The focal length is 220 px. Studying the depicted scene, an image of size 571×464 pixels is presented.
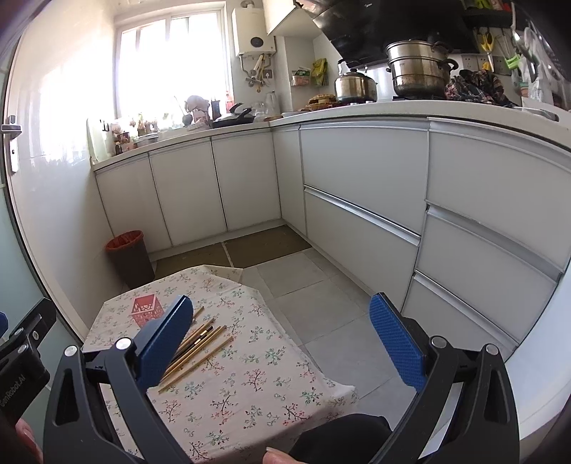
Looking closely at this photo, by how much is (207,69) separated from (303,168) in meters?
1.479

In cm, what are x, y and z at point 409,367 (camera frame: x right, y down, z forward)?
(5.1, 5.2, 6.5)

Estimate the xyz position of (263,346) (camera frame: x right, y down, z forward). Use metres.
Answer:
(-0.044, 0.260, 0.471)

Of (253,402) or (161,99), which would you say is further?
(161,99)

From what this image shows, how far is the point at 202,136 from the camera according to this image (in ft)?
3.864

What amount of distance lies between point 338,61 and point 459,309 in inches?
46.82

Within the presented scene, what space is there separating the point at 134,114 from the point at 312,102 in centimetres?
149.0

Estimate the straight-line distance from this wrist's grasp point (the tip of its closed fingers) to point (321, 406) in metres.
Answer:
0.353

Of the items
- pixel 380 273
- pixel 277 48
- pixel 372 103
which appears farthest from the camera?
pixel 277 48

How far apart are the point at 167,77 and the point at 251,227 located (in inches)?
62.78

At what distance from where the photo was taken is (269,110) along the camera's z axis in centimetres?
158.9

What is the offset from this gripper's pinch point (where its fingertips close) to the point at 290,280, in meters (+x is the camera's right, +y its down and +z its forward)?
(0.044, 0.190, 0.973)

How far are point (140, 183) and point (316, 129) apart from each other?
107.1cm

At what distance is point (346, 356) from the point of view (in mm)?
669

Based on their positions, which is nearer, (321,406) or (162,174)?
(321,406)

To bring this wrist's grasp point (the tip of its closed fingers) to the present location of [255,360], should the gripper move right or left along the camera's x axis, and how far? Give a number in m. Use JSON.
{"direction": "left", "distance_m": 0.060}

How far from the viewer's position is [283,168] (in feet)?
4.439

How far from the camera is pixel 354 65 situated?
877mm

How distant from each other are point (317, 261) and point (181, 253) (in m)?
0.940

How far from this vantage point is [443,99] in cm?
50.2

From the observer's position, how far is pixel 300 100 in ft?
5.006

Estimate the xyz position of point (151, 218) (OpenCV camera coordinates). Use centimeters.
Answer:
(-84.5, -11.3, 125.3)

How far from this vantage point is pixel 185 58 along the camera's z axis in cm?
138.0

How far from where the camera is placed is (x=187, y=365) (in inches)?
16.62

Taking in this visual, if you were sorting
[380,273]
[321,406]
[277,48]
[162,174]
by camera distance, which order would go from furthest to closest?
[277,48]
[162,174]
[380,273]
[321,406]

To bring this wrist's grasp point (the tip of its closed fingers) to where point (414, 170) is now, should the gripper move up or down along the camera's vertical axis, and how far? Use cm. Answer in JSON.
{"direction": "up", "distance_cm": 21.3}

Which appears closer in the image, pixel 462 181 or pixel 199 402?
pixel 199 402
